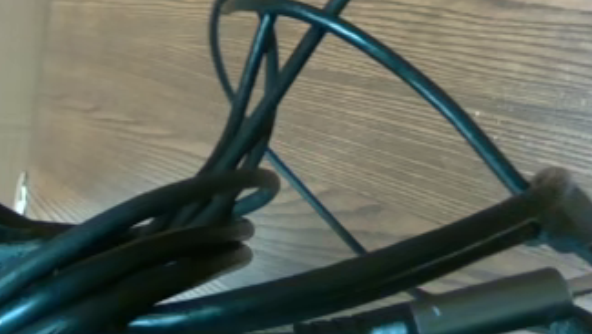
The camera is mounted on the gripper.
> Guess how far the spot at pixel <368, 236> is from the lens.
Approx. 45.3 centimeters.
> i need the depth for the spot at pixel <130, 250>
Approx. 9.2 centimeters.
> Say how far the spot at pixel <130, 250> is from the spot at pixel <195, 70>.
Approx. 52.6 centimeters.
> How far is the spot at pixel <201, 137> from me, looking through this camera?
Approx. 59.4 centimeters.
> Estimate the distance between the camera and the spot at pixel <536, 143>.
Approx. 36.7 centimeters.
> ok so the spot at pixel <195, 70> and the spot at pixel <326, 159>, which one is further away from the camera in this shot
The spot at pixel <195, 70>.
